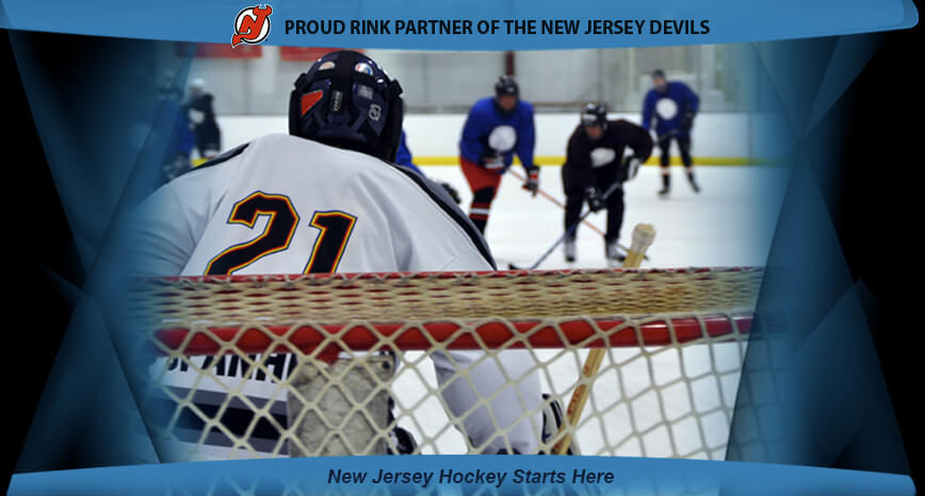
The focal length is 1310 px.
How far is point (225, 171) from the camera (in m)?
3.005
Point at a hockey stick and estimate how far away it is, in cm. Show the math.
Location: (597, 353)
Edge pixels: (558, 453), (648, 224)
Size in the image = √((648 - 558)² + (453 - 224)²) = 246 px
Real size ≈ 55.4 cm
Depth = focal length × real size / size in the image = 1310 × 55.4 / 246 = 295.0 cm
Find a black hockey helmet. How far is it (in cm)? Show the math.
Location: (347, 105)
Edge pixels: (295, 82), (401, 128)
Size in the image = √((401 - 295)² + (128 - 82)²) = 116 px
Real size ≈ 29.4 cm
Depth = focal length × real size / size in the image = 1310 × 29.4 / 116 = 332.0 cm
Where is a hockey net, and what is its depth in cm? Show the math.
Location: (418, 319)
Edge pixels: (145, 370), (742, 349)
Size in the image = √((742 - 145)² + (370 - 349)²) = 597 px
Real size ≈ 114.0 cm
Depth = focal length × real size / size in the image = 1310 × 114.0 / 597 = 250.2 cm
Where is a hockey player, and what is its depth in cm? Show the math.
Location: (339, 226)
Edge pixels: (240, 146), (540, 398)
Size in the image = √((540 - 240)² + (398 - 146)²) = 392 px
Real size ≈ 87.2 cm
Depth = focal length × real size / size in the image = 1310 × 87.2 / 392 = 291.4 cm
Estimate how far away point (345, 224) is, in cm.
284.4
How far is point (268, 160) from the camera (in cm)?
297.0
